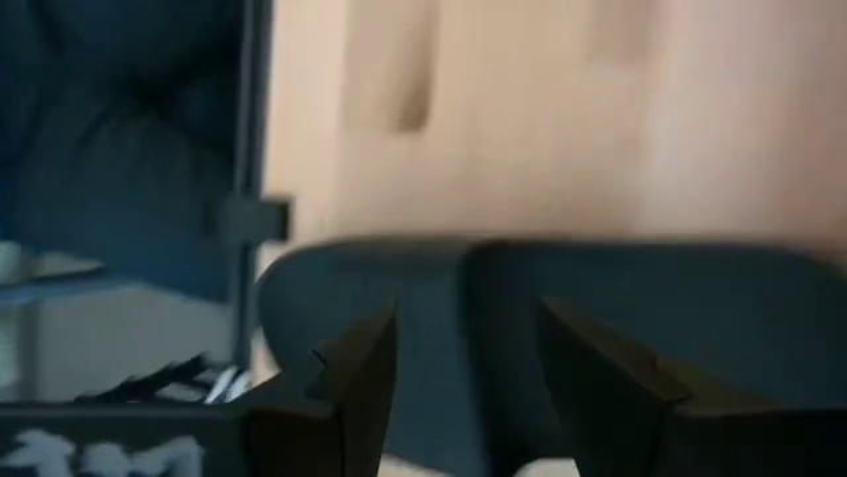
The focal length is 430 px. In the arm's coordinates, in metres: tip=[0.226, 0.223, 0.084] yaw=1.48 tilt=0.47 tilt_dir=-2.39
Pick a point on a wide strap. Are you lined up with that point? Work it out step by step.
Wide strap: pixel (492, 298)
Where the gripper would land: (507, 284)
Error right in the image: about -0.006 m
Error up in the image: about -0.006 m
Image right, in the arm's axes = (cos(yaw), sin(yaw)) = (cos(1.48), sin(1.48)) = (0.091, 0.996)
Image up, in the arm's axes = (-sin(yaw), cos(yaw)) = (-0.996, 0.091)
Move = error right * image right + error up * image up = -0.006 * (0.091, 0.996) + (-0.006) * (-0.996, 0.091) = (0.005, -0.007) m
New position = tip + move = (0.226, 0.223) + (0.005, -0.007) = (0.231, 0.216) m
Length of the move = sqrt(0.005^2 + (-0.007)^2) = 0.009 m
Lined up (within 0.02 m)? 0.009 < 0.02, so yes
